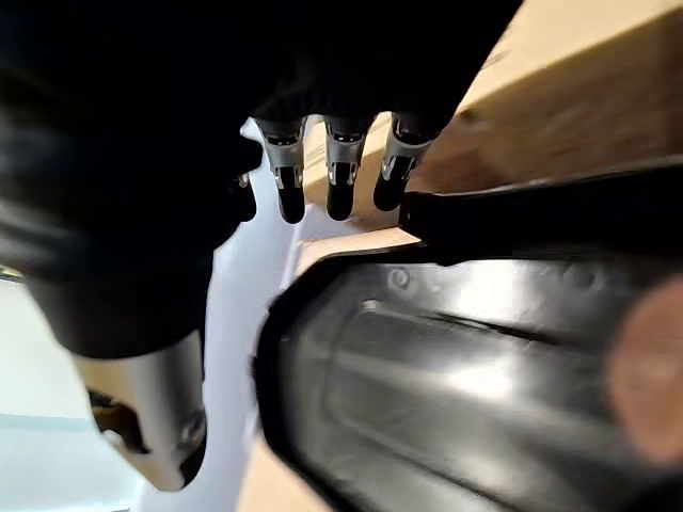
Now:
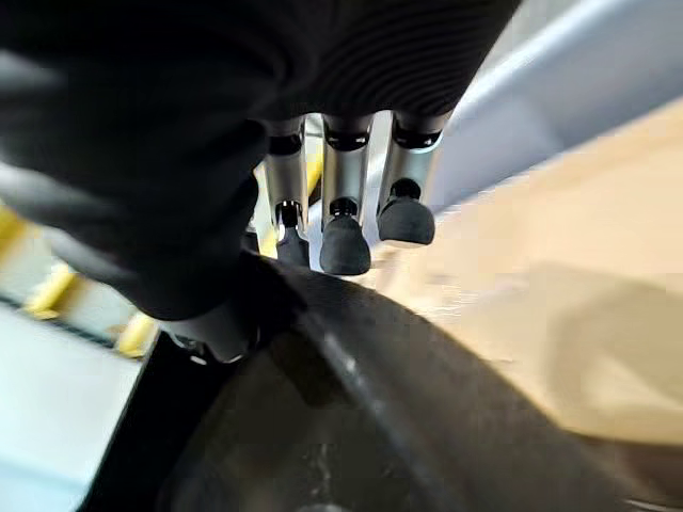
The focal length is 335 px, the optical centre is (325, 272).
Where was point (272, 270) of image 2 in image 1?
on the gripper
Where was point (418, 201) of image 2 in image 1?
moved
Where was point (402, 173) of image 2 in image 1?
moved
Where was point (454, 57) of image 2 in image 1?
on the gripper
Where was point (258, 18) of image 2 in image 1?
on the gripper
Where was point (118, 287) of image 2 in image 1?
on the gripper
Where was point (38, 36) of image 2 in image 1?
on the gripper
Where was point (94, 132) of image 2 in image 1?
on the gripper
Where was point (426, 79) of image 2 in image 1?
on the gripper
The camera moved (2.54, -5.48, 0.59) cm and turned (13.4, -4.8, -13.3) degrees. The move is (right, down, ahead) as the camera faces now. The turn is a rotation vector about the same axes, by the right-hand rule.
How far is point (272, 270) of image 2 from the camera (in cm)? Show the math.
In image 1: it moves with the camera, so can't triangulate
Depth by eye ≈ 8.2 cm
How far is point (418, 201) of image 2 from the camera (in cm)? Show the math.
In image 1: it moved, so can't triangulate
Depth by eye ≈ 14.0 cm
